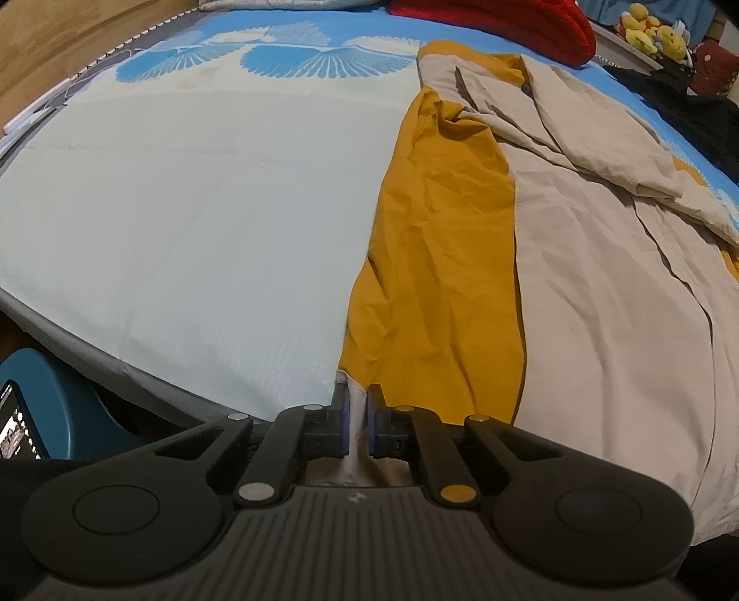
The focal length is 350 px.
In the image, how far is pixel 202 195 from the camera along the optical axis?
0.257 m

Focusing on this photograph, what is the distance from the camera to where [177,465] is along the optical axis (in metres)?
0.062

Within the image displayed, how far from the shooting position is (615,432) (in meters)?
0.165

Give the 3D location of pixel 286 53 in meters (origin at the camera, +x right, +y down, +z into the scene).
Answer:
(-0.123, -0.420, 0.443)

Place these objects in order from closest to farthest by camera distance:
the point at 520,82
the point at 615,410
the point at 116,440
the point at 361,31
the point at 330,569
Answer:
the point at 330,569, the point at 615,410, the point at 116,440, the point at 520,82, the point at 361,31

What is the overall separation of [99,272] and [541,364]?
320mm

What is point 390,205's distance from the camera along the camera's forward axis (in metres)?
0.243

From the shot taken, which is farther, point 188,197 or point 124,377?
point 188,197

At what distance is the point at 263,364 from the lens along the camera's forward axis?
0.185 meters

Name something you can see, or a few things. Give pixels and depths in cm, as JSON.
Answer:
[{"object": "large cloth", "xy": [600, 301], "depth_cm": 20.9}, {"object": "bed", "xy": [184, 208], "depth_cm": 24.8}]

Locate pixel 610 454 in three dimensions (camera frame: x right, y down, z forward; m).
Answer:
(0.155, 0.090, 0.158)

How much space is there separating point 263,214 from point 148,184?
0.136 m

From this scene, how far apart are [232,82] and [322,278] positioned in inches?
14.64

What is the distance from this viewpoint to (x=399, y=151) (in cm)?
27.9

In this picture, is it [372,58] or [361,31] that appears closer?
[372,58]

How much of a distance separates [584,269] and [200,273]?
0.278 meters

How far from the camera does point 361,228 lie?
0.801 feet

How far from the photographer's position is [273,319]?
0.657 ft
